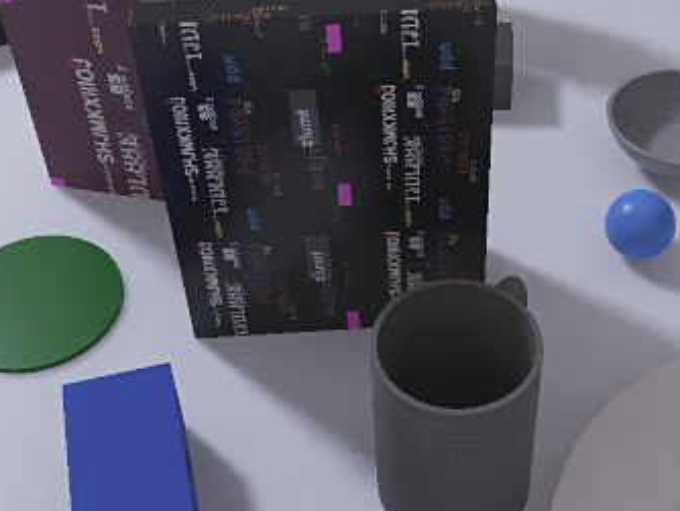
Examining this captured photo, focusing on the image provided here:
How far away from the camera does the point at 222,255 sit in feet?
2.037

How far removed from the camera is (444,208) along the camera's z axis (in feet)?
1.973

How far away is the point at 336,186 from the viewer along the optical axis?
23.14 inches

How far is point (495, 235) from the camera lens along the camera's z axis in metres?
0.710

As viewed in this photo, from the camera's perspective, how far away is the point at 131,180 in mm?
737

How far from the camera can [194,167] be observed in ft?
1.890

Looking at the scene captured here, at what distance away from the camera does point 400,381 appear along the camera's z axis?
0.581m

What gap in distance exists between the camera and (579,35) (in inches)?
32.92

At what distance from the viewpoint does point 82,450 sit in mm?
563
